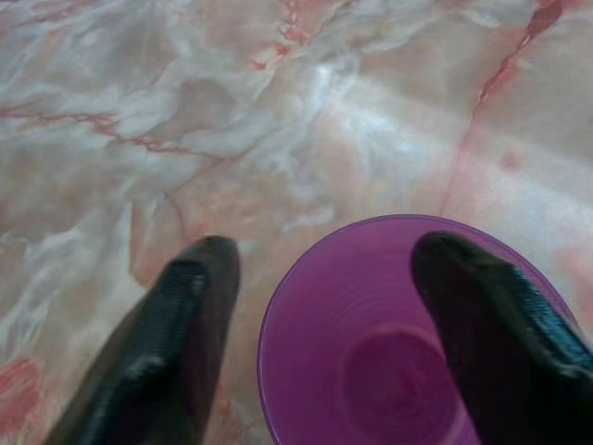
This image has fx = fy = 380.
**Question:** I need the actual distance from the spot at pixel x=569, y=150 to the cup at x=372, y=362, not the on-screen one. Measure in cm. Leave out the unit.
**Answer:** 14.8

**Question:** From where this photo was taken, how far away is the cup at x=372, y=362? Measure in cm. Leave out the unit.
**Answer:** 16.1

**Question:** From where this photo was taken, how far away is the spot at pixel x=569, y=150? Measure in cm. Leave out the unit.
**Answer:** 19.3

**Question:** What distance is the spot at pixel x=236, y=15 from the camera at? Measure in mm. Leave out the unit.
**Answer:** 332

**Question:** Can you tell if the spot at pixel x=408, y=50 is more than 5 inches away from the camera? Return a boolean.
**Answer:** True

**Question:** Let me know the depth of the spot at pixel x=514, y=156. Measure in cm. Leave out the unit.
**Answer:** 19.9

